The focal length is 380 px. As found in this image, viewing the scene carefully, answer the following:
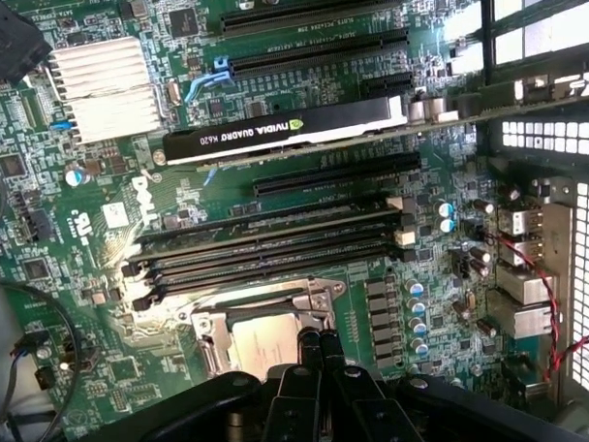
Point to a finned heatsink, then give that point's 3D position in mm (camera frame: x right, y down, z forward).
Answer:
(104, 75), at (-92, -70, 183)

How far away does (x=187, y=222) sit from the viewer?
214mm

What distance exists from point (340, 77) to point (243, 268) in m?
0.118

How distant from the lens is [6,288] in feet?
0.707

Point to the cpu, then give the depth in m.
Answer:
(267, 341), 0.227 m

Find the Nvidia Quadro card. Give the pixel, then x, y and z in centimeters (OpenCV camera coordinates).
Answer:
(279,128), at (-0.5, -3.3, 13.5)

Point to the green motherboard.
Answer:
(304, 163)

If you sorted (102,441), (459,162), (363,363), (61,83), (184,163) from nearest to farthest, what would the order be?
1. (102,441)
2. (184,163)
3. (61,83)
4. (459,162)
5. (363,363)

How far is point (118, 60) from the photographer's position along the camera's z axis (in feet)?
0.595

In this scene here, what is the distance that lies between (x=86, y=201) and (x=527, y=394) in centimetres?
28.2

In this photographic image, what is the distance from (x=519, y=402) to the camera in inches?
10.05

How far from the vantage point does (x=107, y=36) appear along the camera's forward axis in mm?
187

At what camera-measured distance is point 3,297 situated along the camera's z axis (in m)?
0.232

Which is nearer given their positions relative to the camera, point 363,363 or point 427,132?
point 427,132

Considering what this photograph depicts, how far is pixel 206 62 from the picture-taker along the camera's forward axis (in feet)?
0.634

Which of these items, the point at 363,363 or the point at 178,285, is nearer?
the point at 178,285

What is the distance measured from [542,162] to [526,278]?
0.069 meters

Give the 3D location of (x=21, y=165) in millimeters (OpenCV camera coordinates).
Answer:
(-146, -30, 200)

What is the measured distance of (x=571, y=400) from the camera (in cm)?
21.5

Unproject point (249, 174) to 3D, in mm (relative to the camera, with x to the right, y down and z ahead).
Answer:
(-25, -25, 209)

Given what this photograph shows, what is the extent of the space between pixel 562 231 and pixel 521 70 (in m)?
0.084
